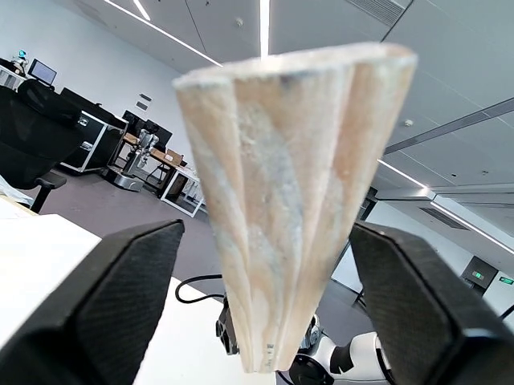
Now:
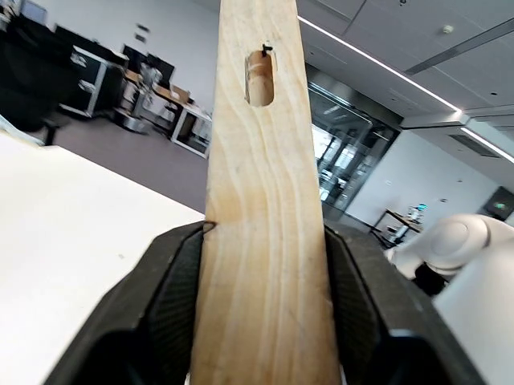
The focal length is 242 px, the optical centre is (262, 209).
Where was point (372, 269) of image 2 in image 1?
on the gripper
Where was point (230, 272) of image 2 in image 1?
out of view
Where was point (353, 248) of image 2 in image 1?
on the gripper
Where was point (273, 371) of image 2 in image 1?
out of view
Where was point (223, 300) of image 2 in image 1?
out of view
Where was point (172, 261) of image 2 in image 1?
on the gripper
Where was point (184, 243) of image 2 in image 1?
on the gripper
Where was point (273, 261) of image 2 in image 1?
out of view
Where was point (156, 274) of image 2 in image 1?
on the gripper
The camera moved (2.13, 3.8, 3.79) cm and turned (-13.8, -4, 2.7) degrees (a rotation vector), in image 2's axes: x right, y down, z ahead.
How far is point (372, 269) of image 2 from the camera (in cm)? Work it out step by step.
Match in image 1: it moves with the camera, so can't triangulate
Depth by eye ≈ 6.1 cm
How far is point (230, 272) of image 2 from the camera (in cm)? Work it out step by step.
Match in image 1: out of view, so can't triangulate
Depth by eye ≈ 7.8 cm
